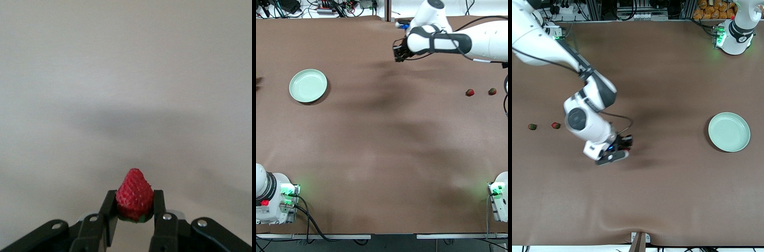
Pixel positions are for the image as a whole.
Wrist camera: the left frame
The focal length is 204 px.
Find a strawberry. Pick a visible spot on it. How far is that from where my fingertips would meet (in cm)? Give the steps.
Where the fingertips would meet: at (135, 200), depth ≈ 16.4 cm
Strawberry: at (135, 193), depth ≈ 14.1 cm
Ahead = object depth − fingertip depth = 14.1 − 16.4 = -2.3 cm
Right of the fingertips ≈ 0.1 cm
Down from the fingertips ≈ -1.4 cm
Straight-line distance = √(ahead² + right² + down²) = √((-2.3)² + 0.1² + (-1.4)²) = 2.7 cm
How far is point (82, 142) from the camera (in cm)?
28.1
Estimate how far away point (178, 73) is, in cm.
23.5
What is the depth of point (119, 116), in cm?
26.1
